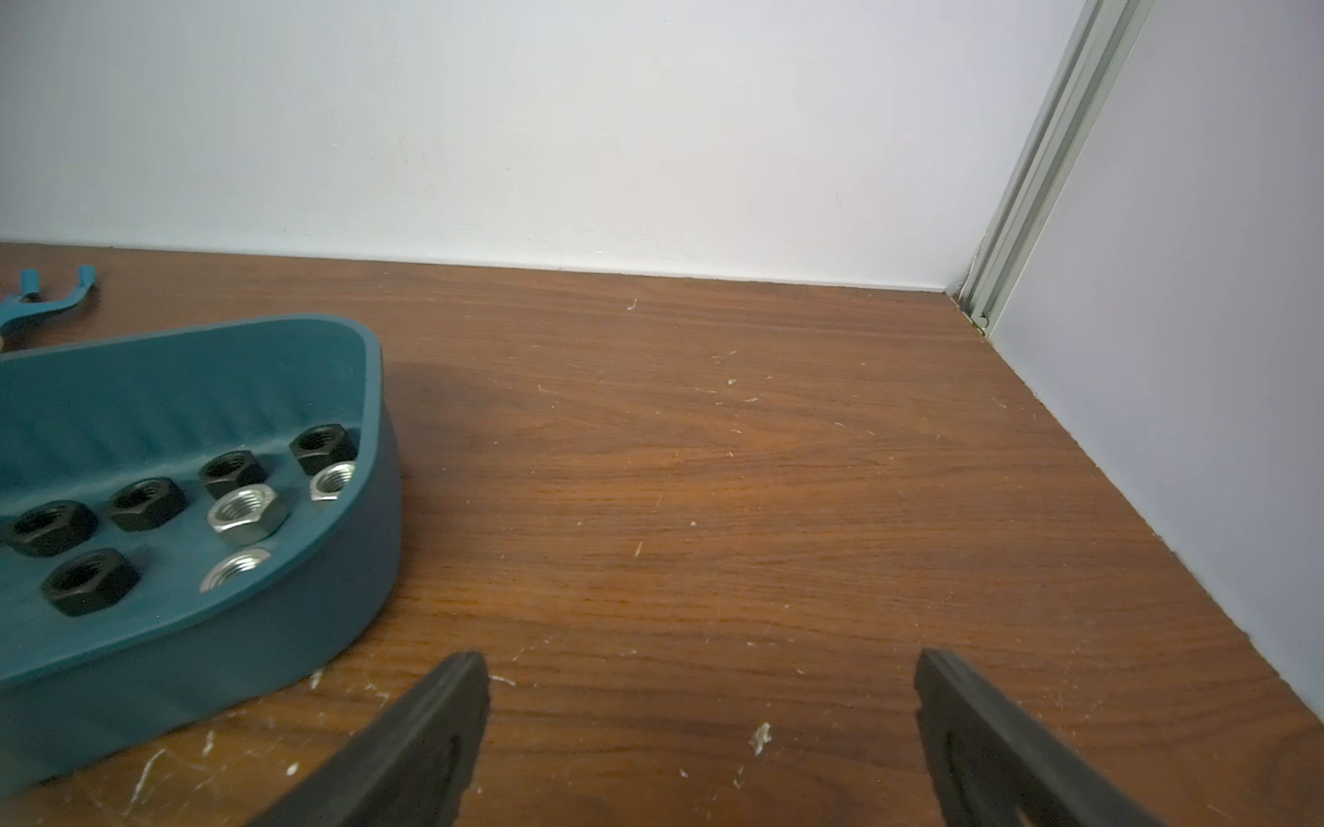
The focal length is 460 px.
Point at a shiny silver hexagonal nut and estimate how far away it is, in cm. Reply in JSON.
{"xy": [250, 512], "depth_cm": 21.9}
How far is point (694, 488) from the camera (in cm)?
25.6
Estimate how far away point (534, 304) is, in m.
0.42
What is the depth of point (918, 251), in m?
0.47
